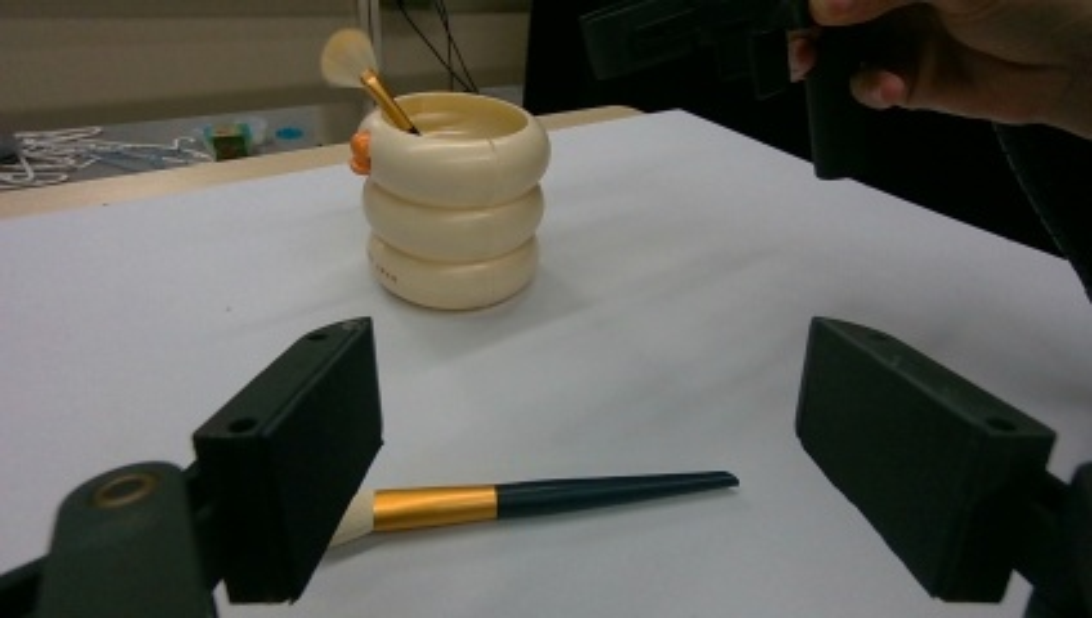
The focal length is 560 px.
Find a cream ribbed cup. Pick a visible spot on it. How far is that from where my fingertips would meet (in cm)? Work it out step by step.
Where the fingertips would meet: at (593, 346), depth ≈ 11.4 cm
Cream ribbed cup: at (451, 220), depth ≈ 28.1 cm
Forward = object depth - fingertip depth = 28.1 - 11.4 = 16.7 cm
Right of the fingertips ≈ -5.7 cm
Down from the fingertips ≈ -5.3 cm
Distance = √(forward² + right² + down²) = √(16.7² + (-5.7)² + (-5.3)²) = 18.4 cm
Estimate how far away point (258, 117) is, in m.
2.09
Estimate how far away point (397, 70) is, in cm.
162.5
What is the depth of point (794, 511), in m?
0.23
